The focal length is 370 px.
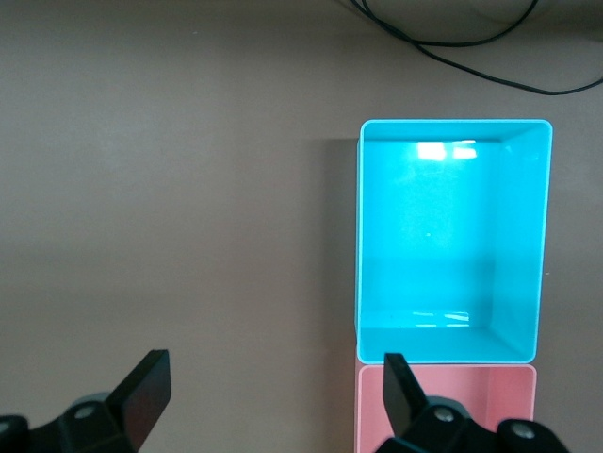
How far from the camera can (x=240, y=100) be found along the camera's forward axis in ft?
1.804

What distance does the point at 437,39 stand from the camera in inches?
21.20

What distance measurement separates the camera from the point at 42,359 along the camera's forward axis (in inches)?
23.58

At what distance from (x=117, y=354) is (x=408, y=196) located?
0.536 meters

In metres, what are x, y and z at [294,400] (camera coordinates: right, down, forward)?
(-0.016, 0.287, 0.604)

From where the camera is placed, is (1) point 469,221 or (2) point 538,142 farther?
(1) point 469,221

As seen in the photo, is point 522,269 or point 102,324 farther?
point 102,324

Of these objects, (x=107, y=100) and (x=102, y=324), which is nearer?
(x=107, y=100)

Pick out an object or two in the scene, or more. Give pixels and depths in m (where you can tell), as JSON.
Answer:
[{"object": "blue bin", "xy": [362, 237]}, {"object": "pink bin", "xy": [479, 389], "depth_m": 0.594}]

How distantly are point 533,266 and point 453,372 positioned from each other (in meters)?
0.224

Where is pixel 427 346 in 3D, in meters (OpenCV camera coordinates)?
(0.178, 0.171, 0.523)

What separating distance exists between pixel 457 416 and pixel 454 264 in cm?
51.0

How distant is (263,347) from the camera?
1.949 feet

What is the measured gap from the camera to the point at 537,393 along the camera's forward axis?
0.599 meters

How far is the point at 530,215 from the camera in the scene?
0.485m

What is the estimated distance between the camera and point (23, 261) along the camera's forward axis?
580 mm

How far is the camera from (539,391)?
59.9 cm

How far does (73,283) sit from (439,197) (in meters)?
0.599
